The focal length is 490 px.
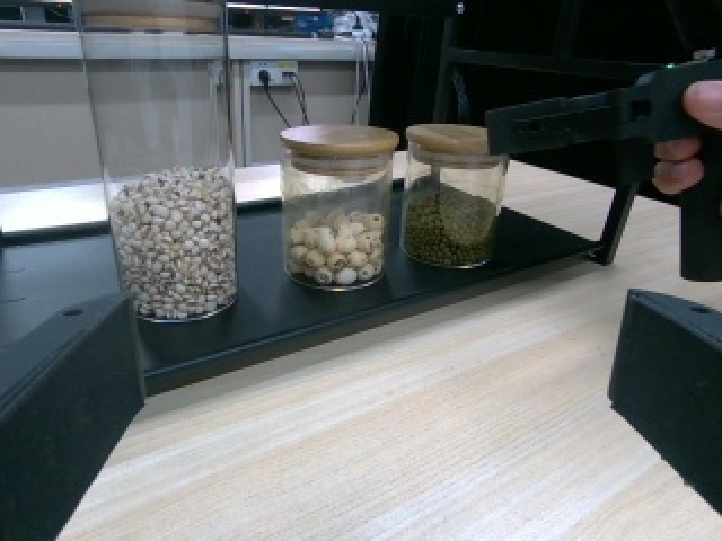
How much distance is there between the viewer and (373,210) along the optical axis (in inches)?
11.84

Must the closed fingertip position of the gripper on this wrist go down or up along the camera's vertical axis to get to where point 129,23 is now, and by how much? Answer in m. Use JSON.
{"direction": "up", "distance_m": 0.110}

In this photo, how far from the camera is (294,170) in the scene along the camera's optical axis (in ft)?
0.942

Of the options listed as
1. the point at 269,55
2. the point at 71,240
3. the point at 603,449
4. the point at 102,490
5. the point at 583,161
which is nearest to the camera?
the point at 102,490

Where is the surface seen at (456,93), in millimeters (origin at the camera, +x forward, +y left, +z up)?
(1412, -272, 506)

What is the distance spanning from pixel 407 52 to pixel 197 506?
1.606 metres

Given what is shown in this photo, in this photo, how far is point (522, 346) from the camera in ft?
0.918

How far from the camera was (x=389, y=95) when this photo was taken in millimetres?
1628

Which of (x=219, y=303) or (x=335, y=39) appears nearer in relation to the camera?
(x=219, y=303)

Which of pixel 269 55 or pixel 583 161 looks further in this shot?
pixel 269 55

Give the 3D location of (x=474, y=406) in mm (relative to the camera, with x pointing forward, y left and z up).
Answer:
(228, -52, -63)

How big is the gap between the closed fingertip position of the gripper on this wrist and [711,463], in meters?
0.065

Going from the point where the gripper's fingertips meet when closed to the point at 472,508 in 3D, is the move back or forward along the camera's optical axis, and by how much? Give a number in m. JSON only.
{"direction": "forward", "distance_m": 0.063}

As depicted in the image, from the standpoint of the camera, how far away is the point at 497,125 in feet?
0.956

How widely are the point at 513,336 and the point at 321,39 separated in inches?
81.75

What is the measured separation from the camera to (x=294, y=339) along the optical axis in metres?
0.245

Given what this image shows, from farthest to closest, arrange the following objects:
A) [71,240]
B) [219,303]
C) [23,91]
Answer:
[23,91]
[71,240]
[219,303]

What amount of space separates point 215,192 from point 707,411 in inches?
8.49

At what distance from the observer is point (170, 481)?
0.175 metres

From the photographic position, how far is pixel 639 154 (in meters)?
0.299

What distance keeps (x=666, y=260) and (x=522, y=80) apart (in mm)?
937

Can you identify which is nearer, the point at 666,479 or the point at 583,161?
the point at 666,479

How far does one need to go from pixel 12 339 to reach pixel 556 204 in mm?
505

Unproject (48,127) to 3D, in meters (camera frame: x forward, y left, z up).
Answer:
(1.568, 1.040, 0.477)

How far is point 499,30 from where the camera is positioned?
119.0 centimetres

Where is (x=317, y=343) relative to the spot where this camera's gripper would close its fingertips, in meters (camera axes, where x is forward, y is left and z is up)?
(0.150, 0.028, -0.032)

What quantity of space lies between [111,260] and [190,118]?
0.149 meters
